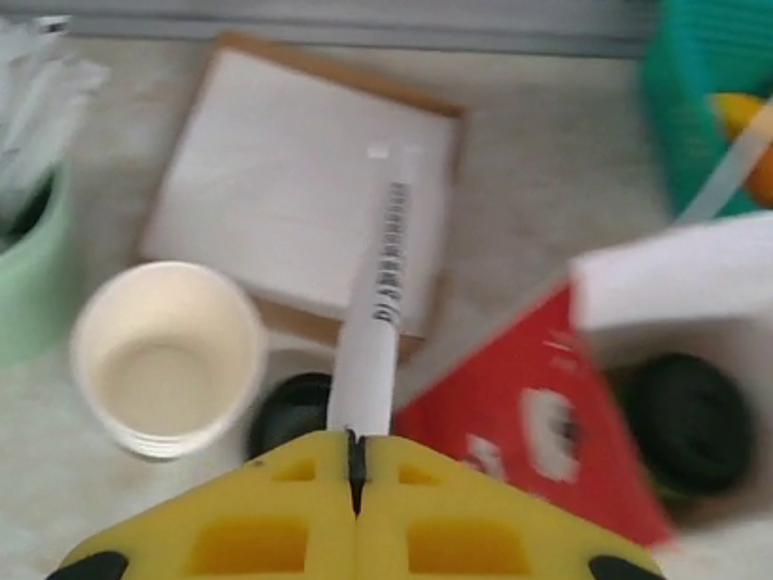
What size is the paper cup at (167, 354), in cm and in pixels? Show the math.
Real size ≈ 9.1 cm
Edges: (100, 423), (237, 285)
Apparent size = √((237 - 100)² + (423 - 285)²) = 194 px
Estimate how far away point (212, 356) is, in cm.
44.4
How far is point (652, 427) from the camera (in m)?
0.436
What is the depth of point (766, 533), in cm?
55.7
